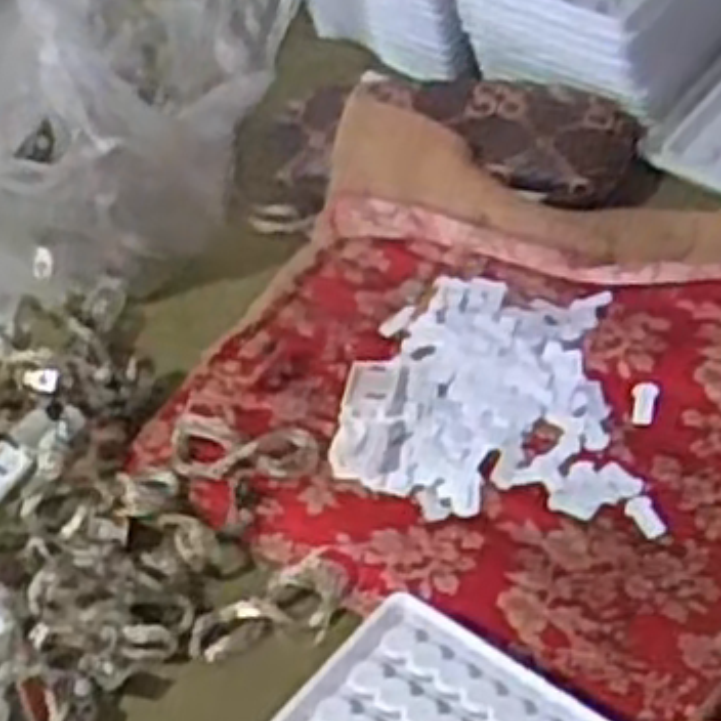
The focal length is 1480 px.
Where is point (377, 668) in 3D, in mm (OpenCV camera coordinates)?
(5, 100, 475)

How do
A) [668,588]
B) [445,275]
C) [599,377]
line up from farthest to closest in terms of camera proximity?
[445,275]
[599,377]
[668,588]

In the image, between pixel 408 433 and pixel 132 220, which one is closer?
pixel 408 433

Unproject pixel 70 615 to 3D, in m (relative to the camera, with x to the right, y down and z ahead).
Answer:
(-0.101, 0.090, 0.525)

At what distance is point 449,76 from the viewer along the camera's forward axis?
690 millimetres

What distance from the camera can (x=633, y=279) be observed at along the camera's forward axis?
58.5cm

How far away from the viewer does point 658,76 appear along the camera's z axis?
0.64 metres

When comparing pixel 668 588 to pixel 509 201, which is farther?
pixel 509 201

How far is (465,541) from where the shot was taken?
52.8cm

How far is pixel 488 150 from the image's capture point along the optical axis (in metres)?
0.63

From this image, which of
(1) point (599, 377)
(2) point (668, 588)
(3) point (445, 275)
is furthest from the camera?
(3) point (445, 275)

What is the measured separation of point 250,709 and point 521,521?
4.59 inches

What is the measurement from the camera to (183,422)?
584 mm

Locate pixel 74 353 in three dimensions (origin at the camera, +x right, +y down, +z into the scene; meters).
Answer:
(-0.118, -0.002, 0.635)

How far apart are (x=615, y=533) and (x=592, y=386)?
68mm

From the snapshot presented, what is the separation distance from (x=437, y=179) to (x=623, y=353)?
0.11 meters

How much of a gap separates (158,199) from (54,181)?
47mm

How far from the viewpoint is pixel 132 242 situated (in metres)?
0.65

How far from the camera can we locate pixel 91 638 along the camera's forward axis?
535 mm

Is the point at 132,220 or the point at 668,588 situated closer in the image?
the point at 668,588

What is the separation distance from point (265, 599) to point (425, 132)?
8.33 inches

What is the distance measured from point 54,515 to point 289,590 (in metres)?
0.10

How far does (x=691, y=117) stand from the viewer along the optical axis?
25.40 inches
